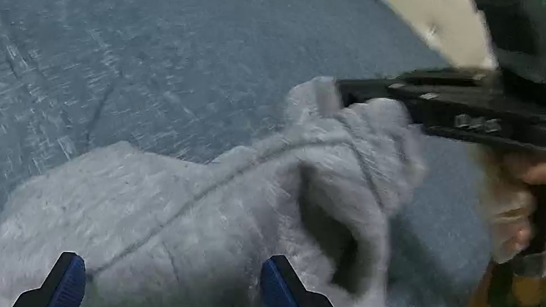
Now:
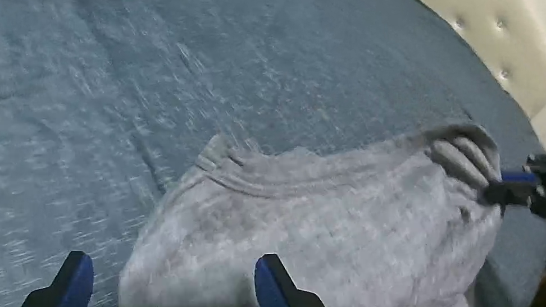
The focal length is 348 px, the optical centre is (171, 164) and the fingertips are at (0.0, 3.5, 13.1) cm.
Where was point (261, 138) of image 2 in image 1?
[79, 134]
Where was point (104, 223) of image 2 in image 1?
out of view
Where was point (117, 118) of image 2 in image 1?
out of view
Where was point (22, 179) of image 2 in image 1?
out of view
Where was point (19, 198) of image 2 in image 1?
out of view
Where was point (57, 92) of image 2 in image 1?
out of view
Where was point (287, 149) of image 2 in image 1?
[109, 143]
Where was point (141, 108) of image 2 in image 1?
out of view
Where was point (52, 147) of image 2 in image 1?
out of view
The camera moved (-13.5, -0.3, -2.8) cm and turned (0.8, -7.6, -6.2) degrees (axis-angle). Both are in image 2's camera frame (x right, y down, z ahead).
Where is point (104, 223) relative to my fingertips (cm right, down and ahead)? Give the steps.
In image 1: out of view, so can't triangulate
Estimated depth ≈ 27.2 cm
Right of the camera ≈ -5.4 cm
Down from the camera ≈ 4.7 cm
Offset = (right, down, depth) − fingertips = (-5.4, 4.7, 27.2) − (0.0, 3.5, 13.1) = (-5.4, 1.2, 14.1) cm
Would the fingertips close on that exact spot? no
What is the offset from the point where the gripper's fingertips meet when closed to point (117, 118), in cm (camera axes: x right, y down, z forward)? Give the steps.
In image 1: out of view, so can't triangulate
Estimated depth ≈ 33.1 cm
Right of the camera = (x − centre x) × depth / focal length = (117 − 171) × 33.1 / 348 = -5.1 cm
Down from the camera = (y − centre y) × depth / focal length = (118 − 164) × 33.1 / 348 = -4.4 cm
Offset = (right, down, depth) − fingertips = (-5.1, -4.4, 33.1) − (0.0, 3.5, 13.1) = (-5.1, -7.9, 20.0) cm
Would the fingertips close on that exact spot? no
